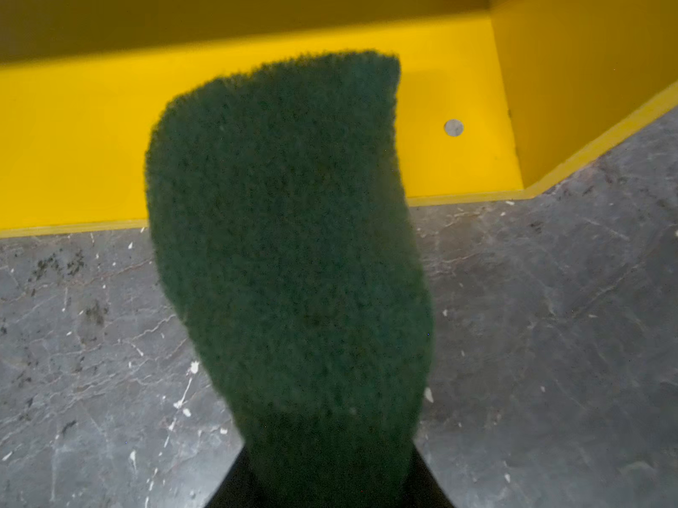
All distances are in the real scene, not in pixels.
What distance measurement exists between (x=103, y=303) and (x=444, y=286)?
0.187 m

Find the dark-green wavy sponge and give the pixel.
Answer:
[285,246]

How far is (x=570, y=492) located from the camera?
0.433 feet

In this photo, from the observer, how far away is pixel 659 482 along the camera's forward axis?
0.132 meters

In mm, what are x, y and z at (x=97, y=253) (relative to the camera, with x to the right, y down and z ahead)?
(-140, 0, 161)

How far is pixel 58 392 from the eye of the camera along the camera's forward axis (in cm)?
14.7

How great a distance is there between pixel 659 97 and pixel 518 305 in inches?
3.60

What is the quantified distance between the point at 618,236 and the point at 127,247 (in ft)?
0.879

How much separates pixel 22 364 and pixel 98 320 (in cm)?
4.6

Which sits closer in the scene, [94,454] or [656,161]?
[94,454]

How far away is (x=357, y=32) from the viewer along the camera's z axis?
0.167 metres

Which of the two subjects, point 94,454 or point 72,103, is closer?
point 94,454

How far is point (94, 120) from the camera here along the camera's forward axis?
0.162 m

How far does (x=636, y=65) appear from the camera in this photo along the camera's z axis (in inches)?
3.57

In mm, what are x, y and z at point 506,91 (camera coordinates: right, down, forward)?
(90, -82, 157)

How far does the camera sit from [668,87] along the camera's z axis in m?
0.084

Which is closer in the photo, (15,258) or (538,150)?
(538,150)

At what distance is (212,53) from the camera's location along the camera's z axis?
0.546ft
